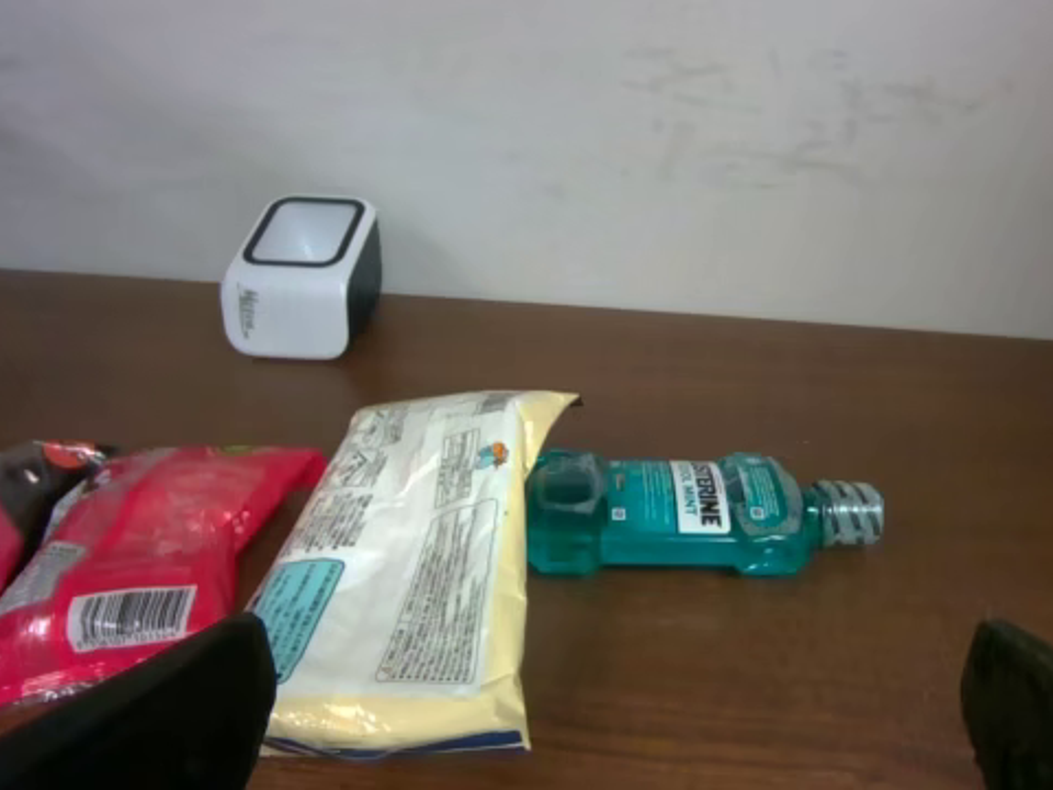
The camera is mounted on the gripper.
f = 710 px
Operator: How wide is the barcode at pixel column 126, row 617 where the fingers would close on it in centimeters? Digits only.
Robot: 2.1
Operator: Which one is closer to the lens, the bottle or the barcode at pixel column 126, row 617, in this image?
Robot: barcode
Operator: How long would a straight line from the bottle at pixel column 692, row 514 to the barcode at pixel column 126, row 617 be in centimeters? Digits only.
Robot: 23.2
